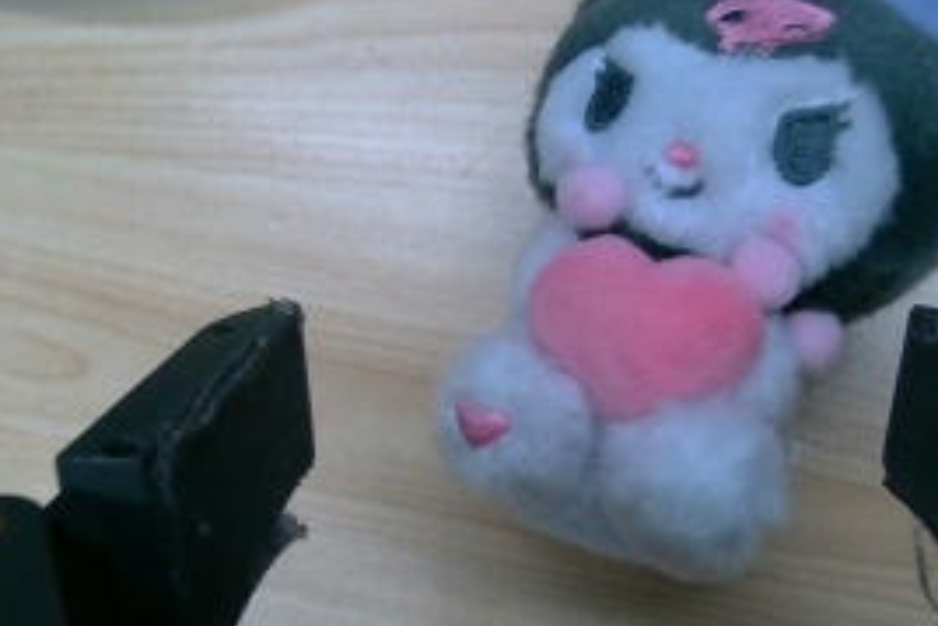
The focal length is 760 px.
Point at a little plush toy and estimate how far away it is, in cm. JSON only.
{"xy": [785, 96], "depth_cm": 10.9}
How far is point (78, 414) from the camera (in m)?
0.156
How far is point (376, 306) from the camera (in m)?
0.156
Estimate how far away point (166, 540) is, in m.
0.066
